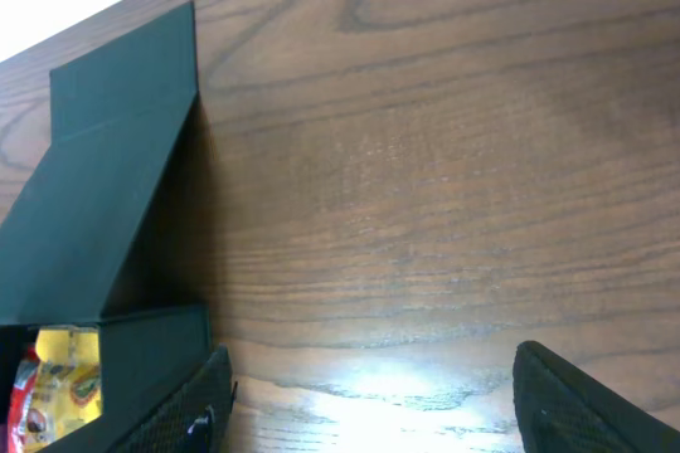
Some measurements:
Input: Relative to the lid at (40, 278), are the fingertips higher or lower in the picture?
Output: In the picture, the fingertips appear lower than the lid at (40, 278).
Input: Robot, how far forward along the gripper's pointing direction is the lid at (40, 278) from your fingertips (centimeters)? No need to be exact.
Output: About 16 centimeters along the axis.
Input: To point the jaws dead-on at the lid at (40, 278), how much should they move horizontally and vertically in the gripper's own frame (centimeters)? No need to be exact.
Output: You'd move 23 centimeters to the left and 8 centimeters down.
